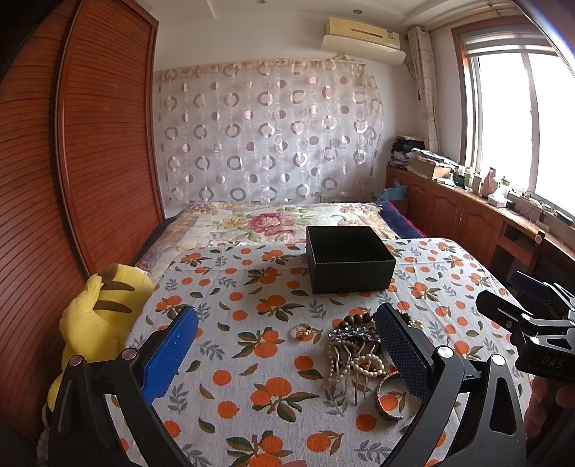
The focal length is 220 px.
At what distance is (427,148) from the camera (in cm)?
174.4

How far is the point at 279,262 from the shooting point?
40.9cm

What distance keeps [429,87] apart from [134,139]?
2480 millimetres

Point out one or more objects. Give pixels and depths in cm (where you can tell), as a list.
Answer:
- open black box (348, 258)
- yellow plush toy (97, 316)
- wooden wardrobe (72, 161)
- floral quilt (269, 219): 129.6 cm
- metal bangle (388, 398)
- small gold ring (303, 330)

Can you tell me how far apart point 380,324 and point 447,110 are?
2391 millimetres

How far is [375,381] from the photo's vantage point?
0.193 metres

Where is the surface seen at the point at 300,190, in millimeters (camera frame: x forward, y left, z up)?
(2195, -131, 543)

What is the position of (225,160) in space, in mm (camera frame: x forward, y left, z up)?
(1971, 600, 817)

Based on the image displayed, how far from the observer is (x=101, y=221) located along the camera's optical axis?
65.2 cm

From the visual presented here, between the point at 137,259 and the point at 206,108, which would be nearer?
the point at 137,259

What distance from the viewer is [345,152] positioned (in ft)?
6.673

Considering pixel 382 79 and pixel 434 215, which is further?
pixel 382 79

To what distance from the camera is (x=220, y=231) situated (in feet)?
3.777

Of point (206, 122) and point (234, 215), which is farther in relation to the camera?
point (206, 122)

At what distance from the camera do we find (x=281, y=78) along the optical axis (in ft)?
5.436

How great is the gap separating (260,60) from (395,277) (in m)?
2.211

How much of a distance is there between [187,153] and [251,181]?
0.713 meters

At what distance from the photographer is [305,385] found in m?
0.198
